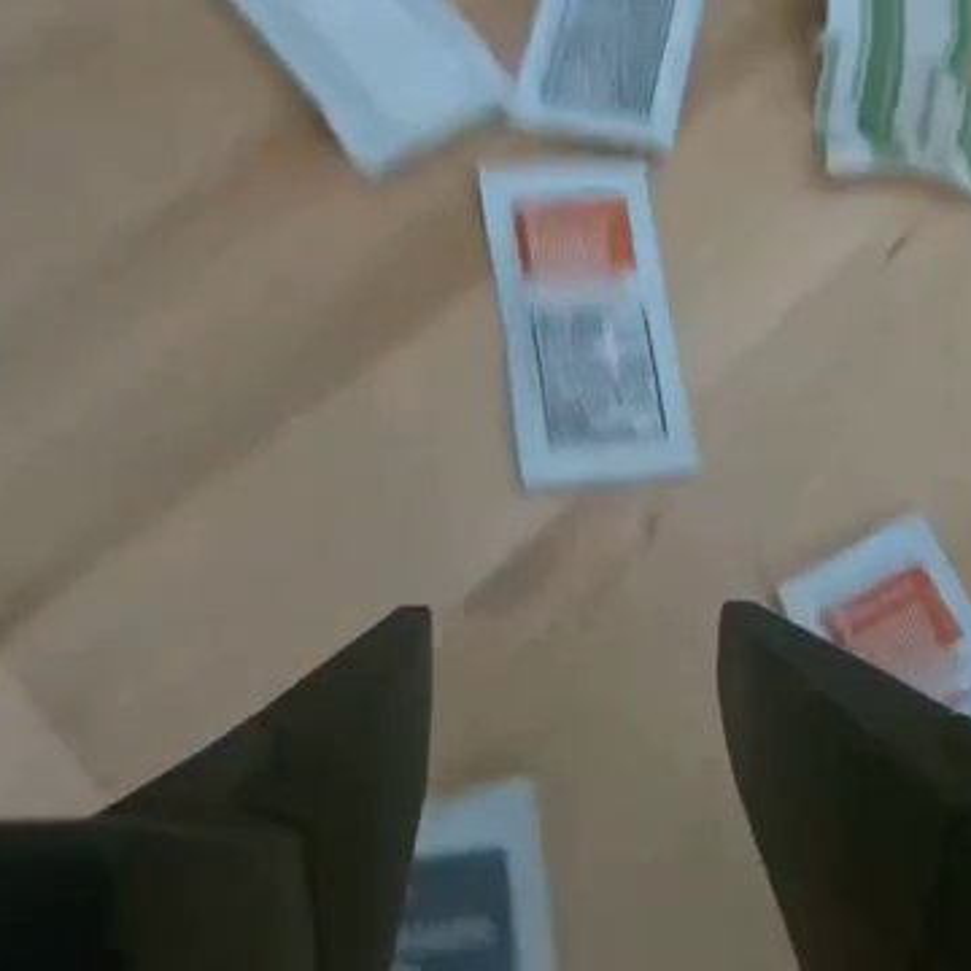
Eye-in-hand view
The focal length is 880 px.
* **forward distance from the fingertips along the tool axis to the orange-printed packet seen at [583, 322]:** 62 millimeters
